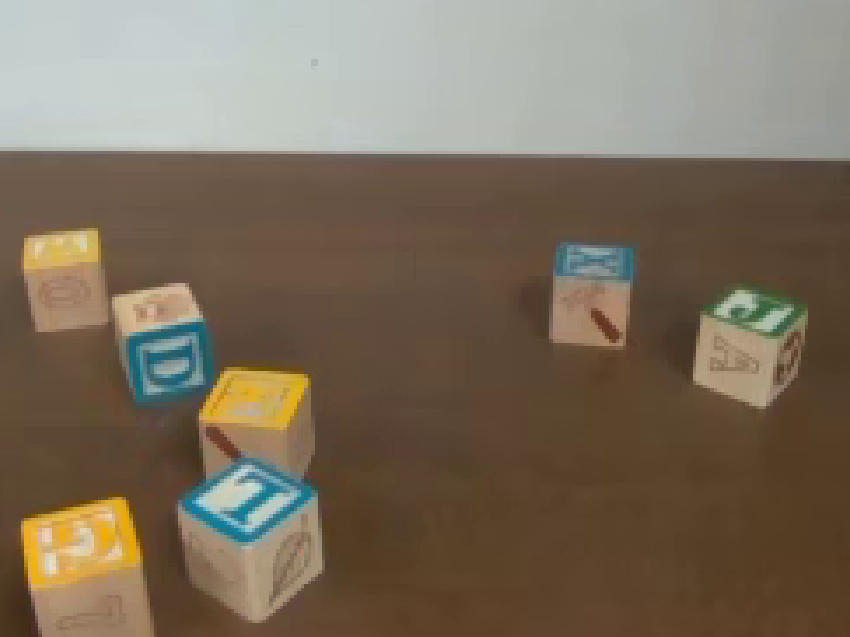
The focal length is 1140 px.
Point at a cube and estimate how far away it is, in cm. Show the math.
Location: (250, 516)
Edge pixels: (193, 581), (315, 493)
Size in the image = √((315 − 193)² + (581 − 493)²) = 150 px
Real size ≈ 4.6 cm
Depth = focal length × real size / size in the image = 1140 × 4.6 / 150 = 35.0 cm
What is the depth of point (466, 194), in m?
0.596
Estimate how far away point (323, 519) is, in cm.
37.3
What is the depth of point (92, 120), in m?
0.643
